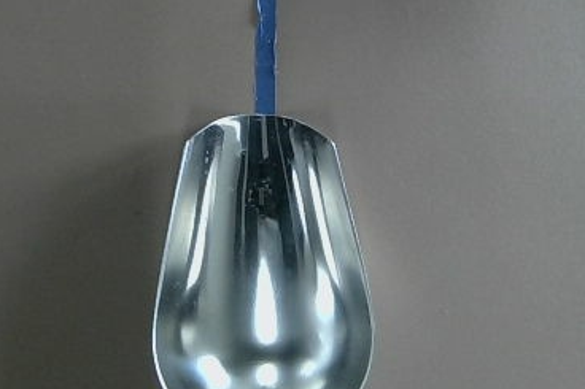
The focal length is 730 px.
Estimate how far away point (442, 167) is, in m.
0.357
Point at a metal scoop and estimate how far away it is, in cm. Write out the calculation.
Position in the image: (264, 316)
Edges: (158, 298), (371, 321)
Size in pixels = sqrt((371 - 158)**2 + (321 - 298)**2) = 214 px
Real size ~ 9.5 cm
Distance = focal length * real size / size in pixels = 730 * 9.5 / 214 = 32.4 cm
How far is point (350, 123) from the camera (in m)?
0.358
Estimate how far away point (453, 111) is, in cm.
35.6
